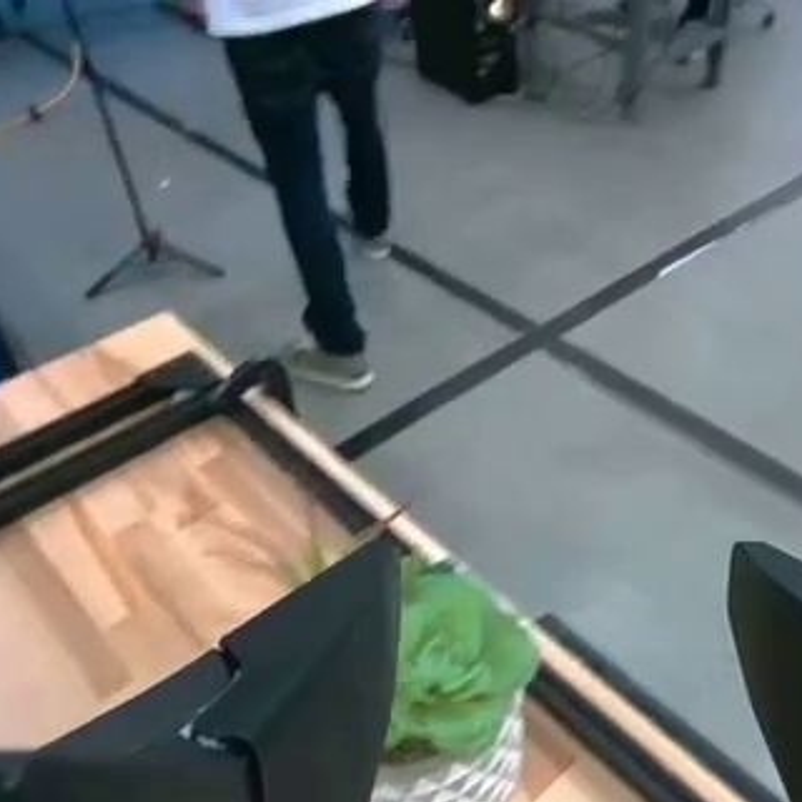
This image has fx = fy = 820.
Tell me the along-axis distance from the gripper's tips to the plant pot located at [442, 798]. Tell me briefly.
0.222 m ahead.
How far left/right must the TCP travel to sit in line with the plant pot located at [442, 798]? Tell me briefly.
Approximately 0.043 m to the left.
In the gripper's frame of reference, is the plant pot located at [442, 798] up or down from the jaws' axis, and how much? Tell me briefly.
That's 0.248 m down, gripper frame.
